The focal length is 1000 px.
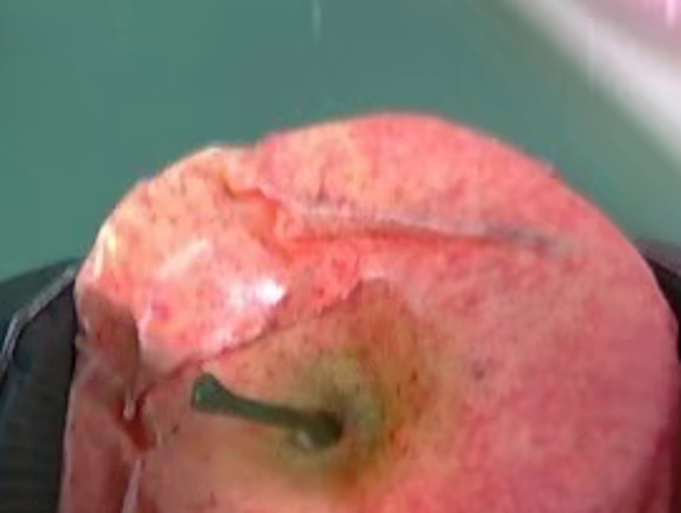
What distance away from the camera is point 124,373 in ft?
0.28

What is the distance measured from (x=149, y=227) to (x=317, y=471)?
1.14 inches

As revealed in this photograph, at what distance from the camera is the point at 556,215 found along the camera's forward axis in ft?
0.29

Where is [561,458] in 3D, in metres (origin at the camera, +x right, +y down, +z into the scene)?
(0.016, 0.015, 0.075)

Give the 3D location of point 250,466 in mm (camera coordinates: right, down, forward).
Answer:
(-7, 17, 81)

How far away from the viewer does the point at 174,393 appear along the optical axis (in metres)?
0.09

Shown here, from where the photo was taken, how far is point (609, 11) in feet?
0.74

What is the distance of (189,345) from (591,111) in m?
0.15

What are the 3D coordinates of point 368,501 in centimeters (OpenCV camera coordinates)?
(0.2, 1.8, 7.6)

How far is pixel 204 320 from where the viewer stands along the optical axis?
8.7 centimetres

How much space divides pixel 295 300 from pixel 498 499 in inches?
0.96

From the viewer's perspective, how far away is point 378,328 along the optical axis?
0.277 ft

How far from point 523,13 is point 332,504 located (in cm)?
17.7

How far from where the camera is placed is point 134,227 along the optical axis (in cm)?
9.4

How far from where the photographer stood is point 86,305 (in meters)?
0.09

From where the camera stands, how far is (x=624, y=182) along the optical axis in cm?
20.3

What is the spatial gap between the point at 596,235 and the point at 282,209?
0.091ft
